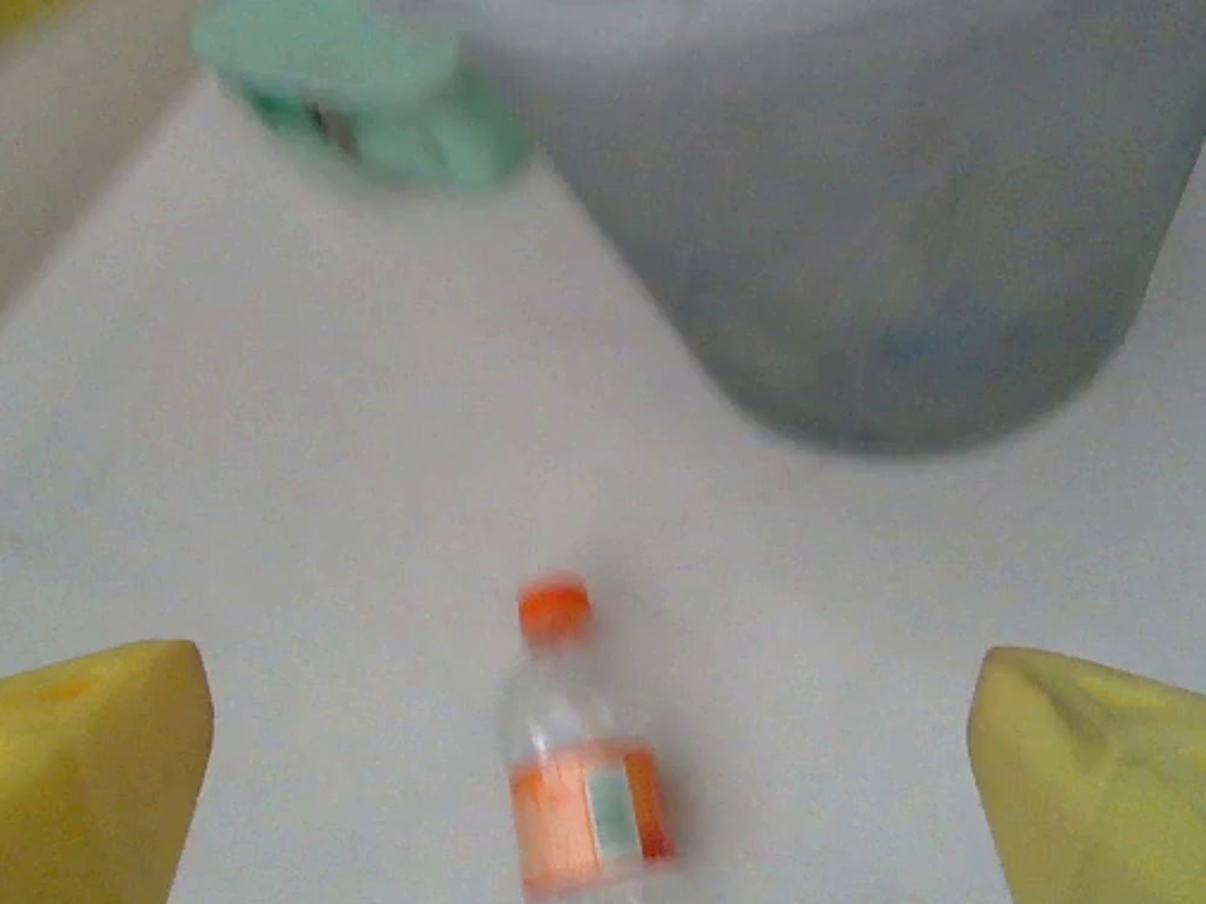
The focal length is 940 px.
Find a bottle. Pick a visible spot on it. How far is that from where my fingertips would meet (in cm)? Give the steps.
Where the fingertips would meet: pixel (594, 689), depth ≈ 9.4 cm
Bottle: pixel (588, 805), depth ≈ 32.4 cm
Forward = object depth − fingertip depth = 32.4 − 9.4 = 23.0 cm
Right of the fingertips ≈ 0.1 cm
Down from the fingertips ≈ 12.3 cm
Straight-line distance = √(forward² + right² + down²) = √(23.0² + 0.1² + 12.3²) = 26.1 cm
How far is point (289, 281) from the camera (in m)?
0.598
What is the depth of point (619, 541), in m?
0.431
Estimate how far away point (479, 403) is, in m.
0.497
